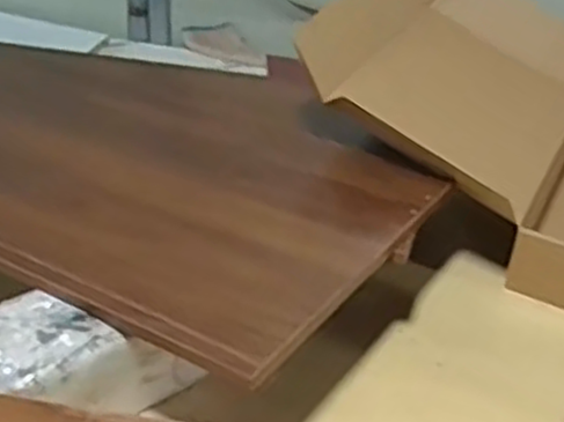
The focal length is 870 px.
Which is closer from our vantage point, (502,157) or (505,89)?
(502,157)

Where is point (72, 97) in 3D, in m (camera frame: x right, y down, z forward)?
(-0.268, -0.146, 1.127)

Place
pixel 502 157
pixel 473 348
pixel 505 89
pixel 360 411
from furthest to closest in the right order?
1. pixel 505 89
2. pixel 502 157
3. pixel 473 348
4. pixel 360 411

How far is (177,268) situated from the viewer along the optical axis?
2.742 ft

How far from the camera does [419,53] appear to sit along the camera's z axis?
1.107 m

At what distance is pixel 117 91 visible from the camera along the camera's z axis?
1.134 meters

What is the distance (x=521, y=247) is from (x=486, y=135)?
0.157 metres

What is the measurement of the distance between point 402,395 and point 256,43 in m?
0.794

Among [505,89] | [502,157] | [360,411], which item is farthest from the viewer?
[505,89]

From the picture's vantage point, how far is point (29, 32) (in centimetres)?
142.5

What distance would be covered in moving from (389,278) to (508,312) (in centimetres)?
13.5

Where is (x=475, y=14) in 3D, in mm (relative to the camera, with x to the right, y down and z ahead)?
(270, -275, 1189)

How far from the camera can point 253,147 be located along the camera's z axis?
1.012 meters

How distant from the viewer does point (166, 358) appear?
2.549 ft

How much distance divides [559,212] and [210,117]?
0.454m

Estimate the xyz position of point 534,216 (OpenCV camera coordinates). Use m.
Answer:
(0.315, 0.007, 1.062)

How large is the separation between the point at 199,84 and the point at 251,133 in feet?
0.502

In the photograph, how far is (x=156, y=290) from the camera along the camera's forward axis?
2.641ft

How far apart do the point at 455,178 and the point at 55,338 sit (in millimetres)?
434

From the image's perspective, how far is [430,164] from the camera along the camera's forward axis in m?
0.943

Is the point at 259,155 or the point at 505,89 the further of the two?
the point at 505,89

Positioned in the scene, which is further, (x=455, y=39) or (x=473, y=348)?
(x=455, y=39)

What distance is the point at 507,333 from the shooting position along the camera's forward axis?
90.3 cm
